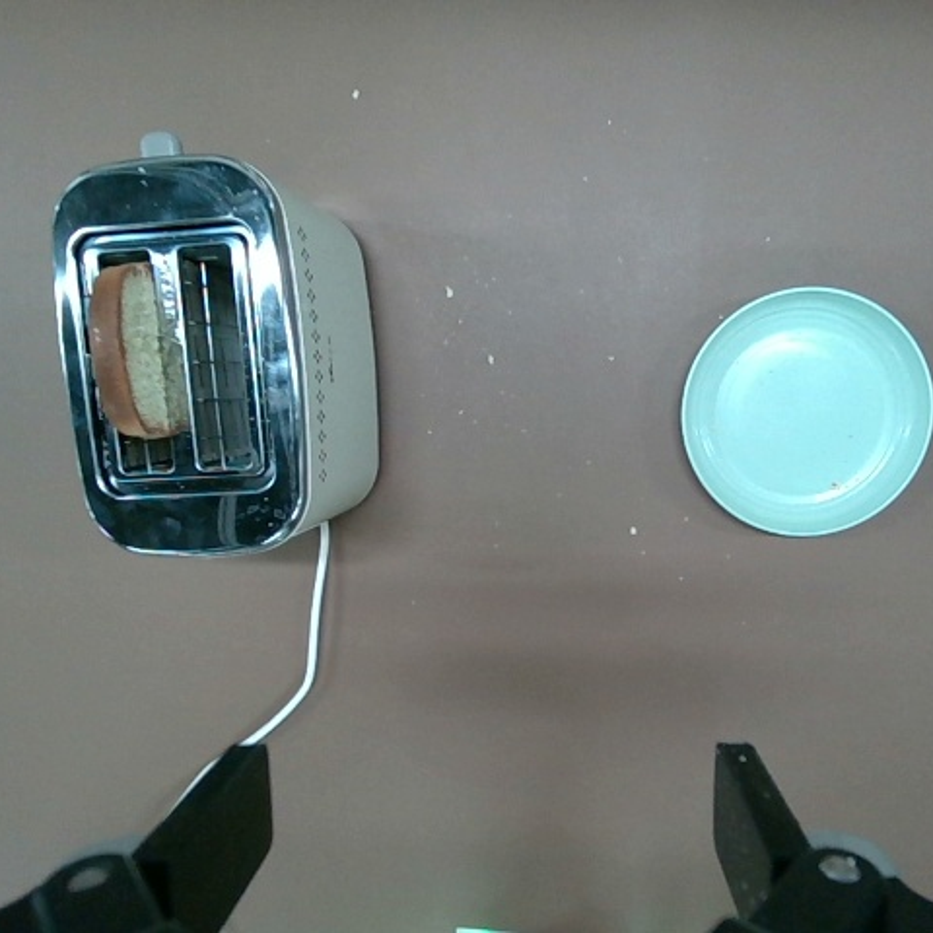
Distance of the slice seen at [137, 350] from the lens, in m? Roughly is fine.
0.43 meters
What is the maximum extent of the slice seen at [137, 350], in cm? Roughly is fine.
10 centimeters
